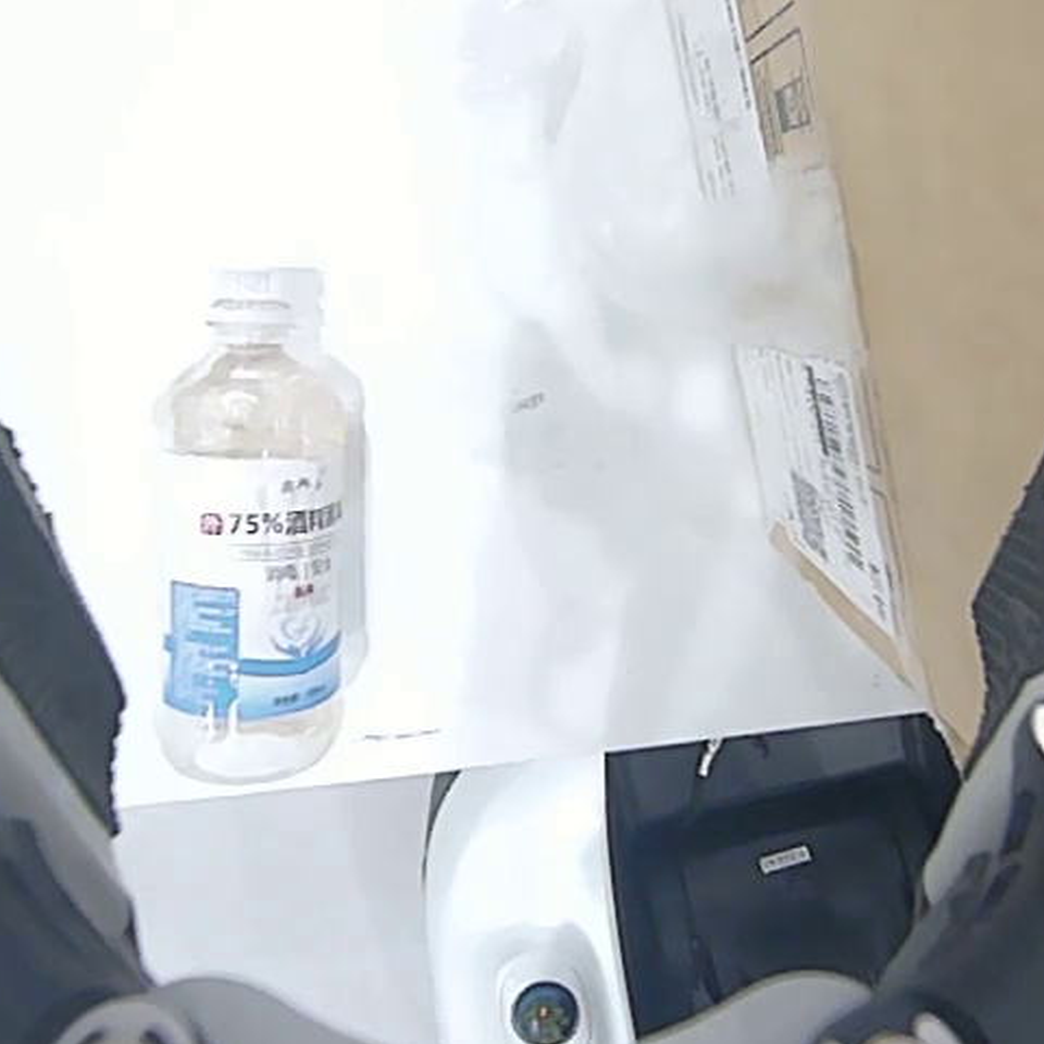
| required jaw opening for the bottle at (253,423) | 5.9 centimeters |
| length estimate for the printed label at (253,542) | 8.9 centimeters |
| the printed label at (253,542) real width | 5.6 centimeters |
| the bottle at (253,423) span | 17.6 centimeters |
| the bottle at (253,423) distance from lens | 35.1 centimeters |
